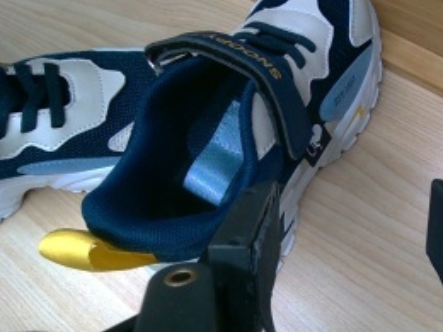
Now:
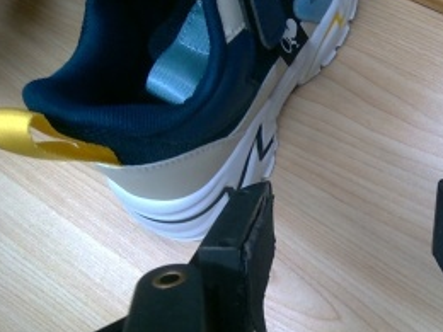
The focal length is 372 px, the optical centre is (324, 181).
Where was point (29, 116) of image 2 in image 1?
[89, 243]
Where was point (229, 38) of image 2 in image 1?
[260, 156]
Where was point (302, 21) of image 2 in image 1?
[326, 122]
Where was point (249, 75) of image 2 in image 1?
[276, 181]
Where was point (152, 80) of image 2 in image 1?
[190, 177]
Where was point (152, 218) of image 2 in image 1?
hidden
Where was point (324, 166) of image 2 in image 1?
[340, 247]
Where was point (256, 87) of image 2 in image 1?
[282, 187]
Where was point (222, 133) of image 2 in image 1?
hidden
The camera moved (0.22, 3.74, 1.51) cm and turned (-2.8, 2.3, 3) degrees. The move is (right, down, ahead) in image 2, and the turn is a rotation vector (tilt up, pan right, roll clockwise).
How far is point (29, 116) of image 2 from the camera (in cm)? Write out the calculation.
In image 1: (89, 243)
Lens distortion: small
With the camera's turn undone = (89, 243) rotated by (2.8, -2.3, -3) degrees = (73, 239)
Parallax in y = 239 - 116 = 123 px
Pixels from centre = 239 - 181 = 58 px
Depth = (focal length · move down - pixels from centre · move ahead) / parallax = (372 · 3.74 - 58 · 1.51) / 123 = (1391.28 - 87.58) / 123 = 1303.7 / 123 = 10.6 cm
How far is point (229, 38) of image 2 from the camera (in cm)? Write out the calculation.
In image 1: (260, 156)
Lens distortion: small
With the camera's turn undone = (260, 156) rotated by (2.8, -2.3, -3) degrees = (242, 141)
Parallax in y = 141 - 38 = 103 px
Pixels from centre = 141 - 181 = -40 px
Depth = (focal length · move down - pixels from centre · move ahead) / parallax = (372 · 3.74 - (-40) · 1.51) / 103 = (1391.28 - (-60.4)) / 103 = 1451.68 / 103 = 14.1 cm
